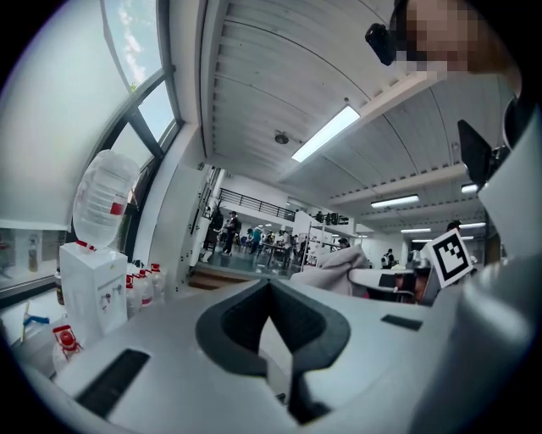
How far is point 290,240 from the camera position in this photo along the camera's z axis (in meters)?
4.275

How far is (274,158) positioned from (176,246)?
97.47 inches

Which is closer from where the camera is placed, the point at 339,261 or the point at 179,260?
the point at 339,261

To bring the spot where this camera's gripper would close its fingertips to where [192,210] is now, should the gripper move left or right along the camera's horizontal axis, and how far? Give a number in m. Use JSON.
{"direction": "left", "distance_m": 1.014}

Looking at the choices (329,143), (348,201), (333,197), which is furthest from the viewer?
(333,197)

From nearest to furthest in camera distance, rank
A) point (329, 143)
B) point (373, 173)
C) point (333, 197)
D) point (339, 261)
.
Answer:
point (339, 261) < point (329, 143) < point (373, 173) < point (333, 197)

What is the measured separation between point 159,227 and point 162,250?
292 millimetres

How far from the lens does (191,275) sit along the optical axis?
7.111ft

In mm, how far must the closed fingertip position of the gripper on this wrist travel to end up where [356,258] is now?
166

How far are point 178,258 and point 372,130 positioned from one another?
10.363 feet

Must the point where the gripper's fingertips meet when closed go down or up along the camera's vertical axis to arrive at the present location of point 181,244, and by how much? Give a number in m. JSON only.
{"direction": "down", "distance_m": 0.287}

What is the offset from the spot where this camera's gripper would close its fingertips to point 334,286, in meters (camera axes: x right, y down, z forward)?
(0.110, 0.070, 0.087)

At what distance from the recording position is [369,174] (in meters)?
2.222

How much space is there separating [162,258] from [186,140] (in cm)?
167.9

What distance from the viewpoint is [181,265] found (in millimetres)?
1535

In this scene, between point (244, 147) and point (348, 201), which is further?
point (348, 201)

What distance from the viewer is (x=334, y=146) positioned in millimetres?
1868

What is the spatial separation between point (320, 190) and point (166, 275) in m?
3.897

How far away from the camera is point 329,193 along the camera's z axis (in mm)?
3620

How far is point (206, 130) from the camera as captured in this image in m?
1.833

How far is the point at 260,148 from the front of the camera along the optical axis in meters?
2.434

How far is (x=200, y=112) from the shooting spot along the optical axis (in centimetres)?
142.7

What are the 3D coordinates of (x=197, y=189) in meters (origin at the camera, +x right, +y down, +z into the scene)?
(-0.940, -0.375, 1.555)

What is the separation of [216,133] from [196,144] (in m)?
0.550

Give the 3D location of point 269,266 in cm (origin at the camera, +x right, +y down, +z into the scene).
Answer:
(3.6, 160.4, 403.5)

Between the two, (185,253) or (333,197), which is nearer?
(185,253)

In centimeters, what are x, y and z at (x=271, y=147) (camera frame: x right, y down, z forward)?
(5.5, -138.0, 231.5)
